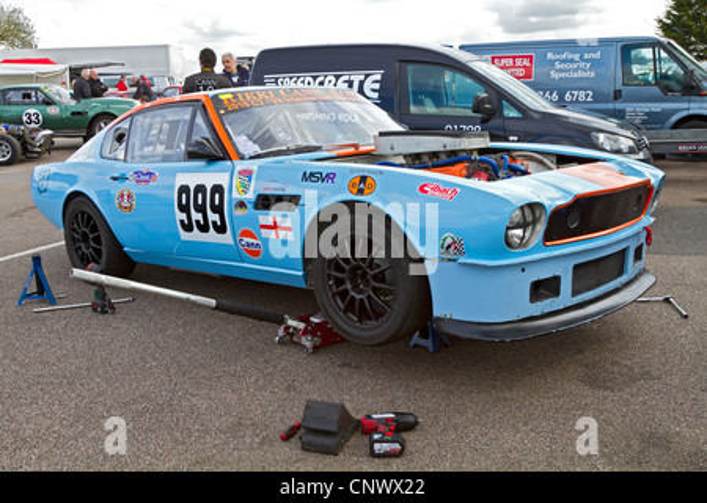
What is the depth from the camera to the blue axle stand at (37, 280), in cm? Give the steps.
Edge pixels: (36, 254), (36, 300)
True size across the view ≈ 30.9 cm
Apparent size = 300 - 254 = 46 px
Focal length ≈ 720 px
Distance = focal length · true size / apparent size = 720 · 30.9 / 46 = 483.7 cm
